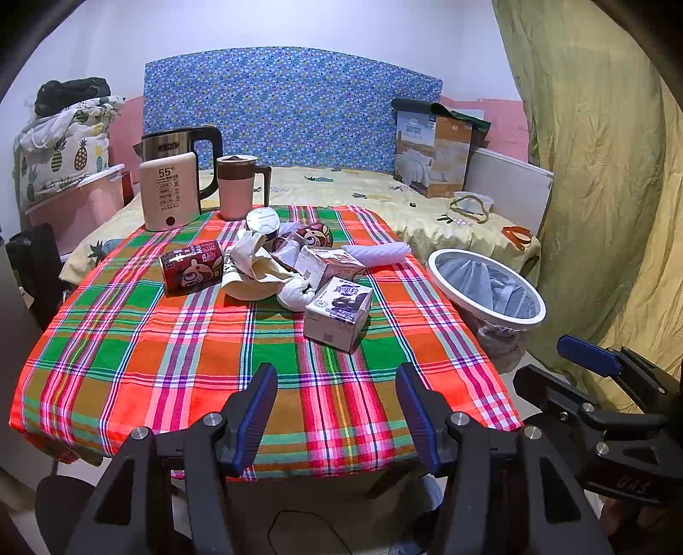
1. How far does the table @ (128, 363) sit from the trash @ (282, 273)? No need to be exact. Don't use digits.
one hundred eighty-seven millimetres
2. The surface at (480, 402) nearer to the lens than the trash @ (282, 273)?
yes
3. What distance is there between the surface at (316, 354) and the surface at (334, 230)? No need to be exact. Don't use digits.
three hundred six millimetres
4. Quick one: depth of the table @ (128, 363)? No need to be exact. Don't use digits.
one hundred eighty-seven millimetres
